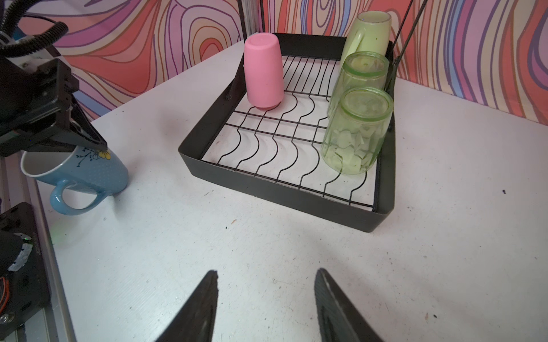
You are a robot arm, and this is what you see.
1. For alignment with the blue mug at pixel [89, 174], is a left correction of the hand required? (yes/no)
Yes
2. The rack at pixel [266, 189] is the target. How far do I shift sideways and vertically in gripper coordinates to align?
The gripper should go 0.007 m to the right and 0.046 m down.
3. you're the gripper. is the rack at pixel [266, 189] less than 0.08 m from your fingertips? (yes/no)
No
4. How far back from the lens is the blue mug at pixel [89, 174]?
0.268 m from the camera.
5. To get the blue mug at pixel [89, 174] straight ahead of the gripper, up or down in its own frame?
You'd move down.
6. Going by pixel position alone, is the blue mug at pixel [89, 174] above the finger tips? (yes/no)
Yes.
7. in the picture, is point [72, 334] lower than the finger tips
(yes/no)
Yes.
